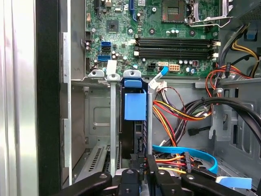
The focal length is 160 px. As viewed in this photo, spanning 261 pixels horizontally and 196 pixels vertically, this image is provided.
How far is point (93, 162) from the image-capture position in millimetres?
231

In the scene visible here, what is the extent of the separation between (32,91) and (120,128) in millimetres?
235

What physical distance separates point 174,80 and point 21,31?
1.000 ft

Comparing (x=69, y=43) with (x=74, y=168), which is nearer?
(x=69, y=43)

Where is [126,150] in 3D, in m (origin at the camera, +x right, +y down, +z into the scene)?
(-0.004, 0.050, 0.162)

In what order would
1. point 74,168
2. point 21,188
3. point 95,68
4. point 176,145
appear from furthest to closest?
point 21,188
point 95,68
point 176,145
point 74,168

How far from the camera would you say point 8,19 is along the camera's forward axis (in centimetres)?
29.9

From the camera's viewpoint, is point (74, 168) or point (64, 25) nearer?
point (64, 25)

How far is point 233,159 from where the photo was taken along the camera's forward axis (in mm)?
259

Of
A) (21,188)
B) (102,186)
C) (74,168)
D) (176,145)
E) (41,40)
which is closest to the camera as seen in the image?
(102,186)

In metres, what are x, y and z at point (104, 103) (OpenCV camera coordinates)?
(-0.050, 0.007, 0.309)

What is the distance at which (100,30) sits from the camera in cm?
28.9

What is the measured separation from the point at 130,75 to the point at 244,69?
0.279 m

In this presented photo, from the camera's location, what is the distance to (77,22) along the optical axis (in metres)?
0.251

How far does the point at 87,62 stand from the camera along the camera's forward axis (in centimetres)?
28.7

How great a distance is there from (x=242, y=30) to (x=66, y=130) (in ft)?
1.081

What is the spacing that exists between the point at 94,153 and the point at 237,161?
228 millimetres

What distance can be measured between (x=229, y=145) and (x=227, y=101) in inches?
3.17

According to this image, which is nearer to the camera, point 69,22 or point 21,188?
point 69,22

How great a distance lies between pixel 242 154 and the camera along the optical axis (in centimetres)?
23.7

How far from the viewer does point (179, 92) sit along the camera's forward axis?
311mm

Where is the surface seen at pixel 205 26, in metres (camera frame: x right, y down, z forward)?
(0.139, -0.136, 0.294)

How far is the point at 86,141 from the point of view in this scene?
0.306 meters
